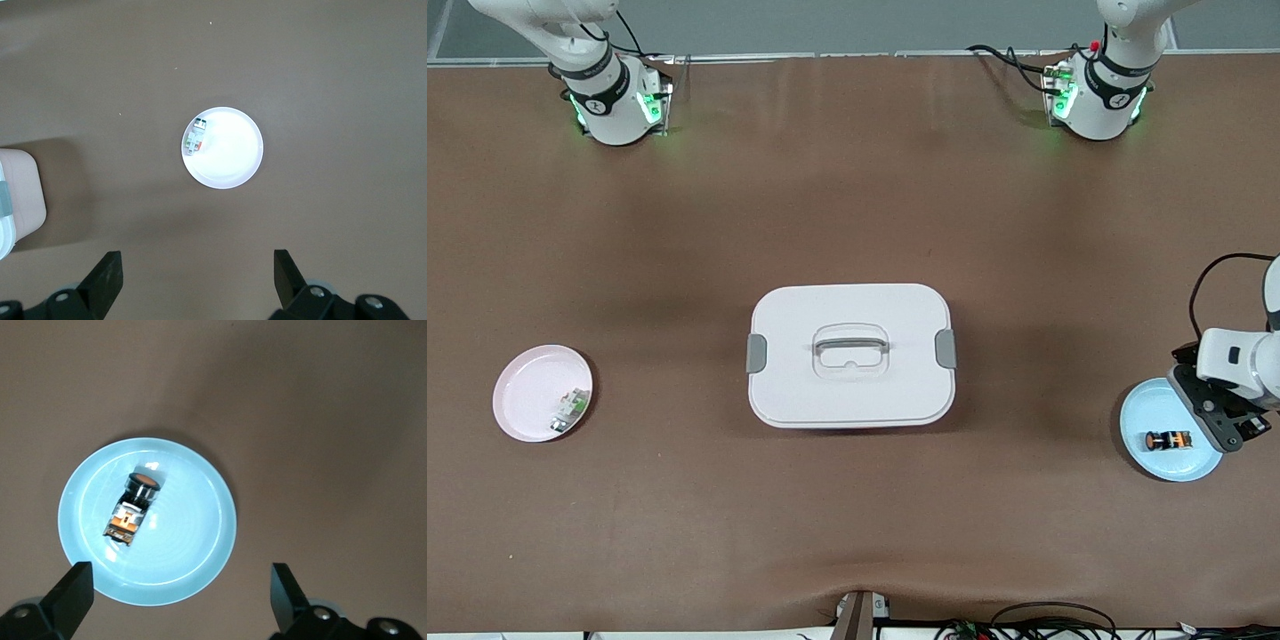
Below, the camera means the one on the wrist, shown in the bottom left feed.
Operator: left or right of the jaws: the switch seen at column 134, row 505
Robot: left
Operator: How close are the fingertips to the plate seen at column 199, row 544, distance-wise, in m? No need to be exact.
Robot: 0.17
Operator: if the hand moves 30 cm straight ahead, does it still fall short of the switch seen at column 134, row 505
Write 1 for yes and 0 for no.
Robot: 0
